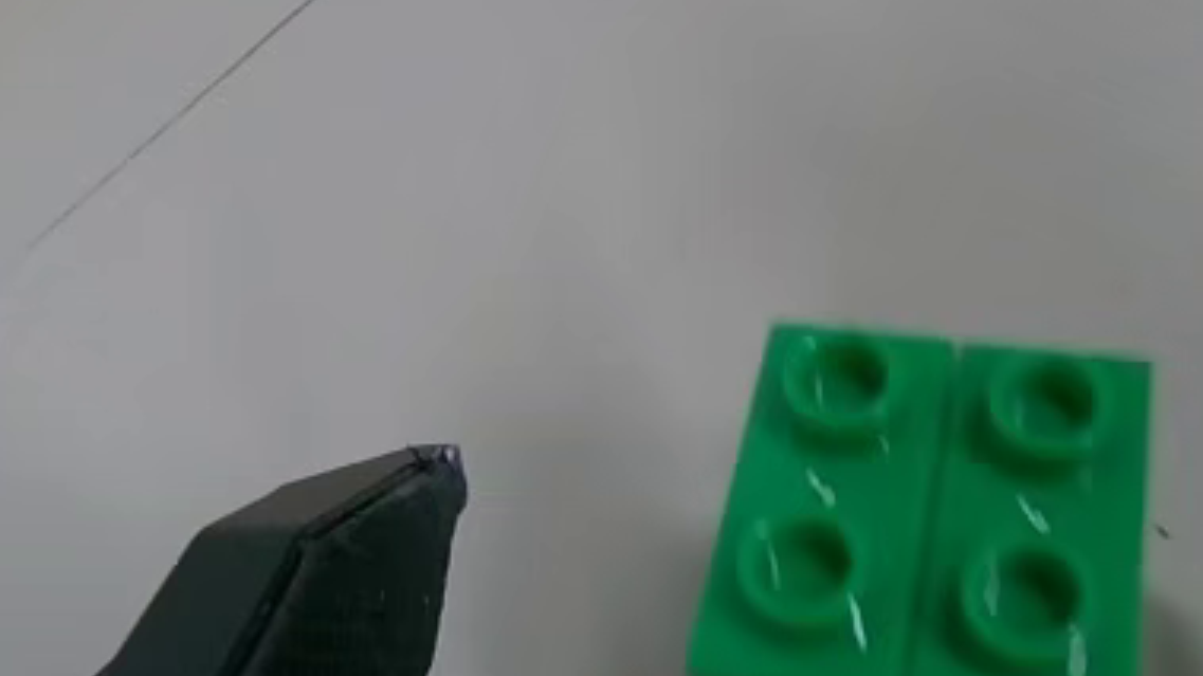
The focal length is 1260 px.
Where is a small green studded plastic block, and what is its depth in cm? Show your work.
Position in the image: (918, 626)
Edges: (712, 573), (1138, 620)
Apparent size = √((1138 - 712)² + (620 - 573)²) = 429 px
Real size ≈ 3.0 cm
Depth = focal length × real size / apparent size = 1260 × 3.0 / 429 = 8.8 cm
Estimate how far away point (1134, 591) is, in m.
0.087
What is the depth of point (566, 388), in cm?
14.3
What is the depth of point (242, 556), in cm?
7.3
